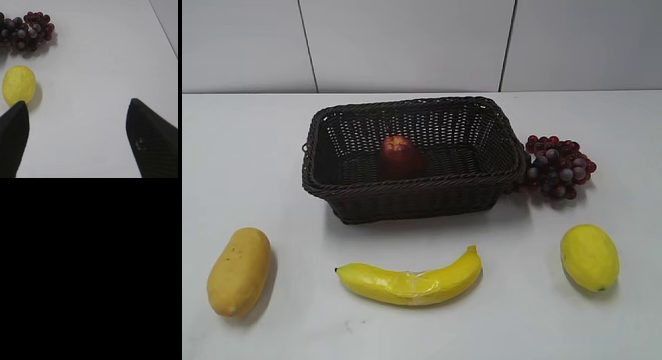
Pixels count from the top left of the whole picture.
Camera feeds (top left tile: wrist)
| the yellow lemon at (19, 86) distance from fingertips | 10.0 inches |
